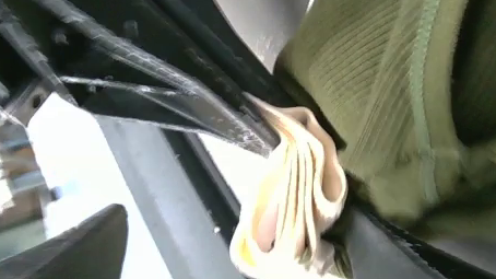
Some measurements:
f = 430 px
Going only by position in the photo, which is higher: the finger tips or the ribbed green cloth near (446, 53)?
The ribbed green cloth near (446, 53)
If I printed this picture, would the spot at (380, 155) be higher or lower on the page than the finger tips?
Higher
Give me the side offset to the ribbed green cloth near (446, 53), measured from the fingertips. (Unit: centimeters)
Right: 4.3 centimeters
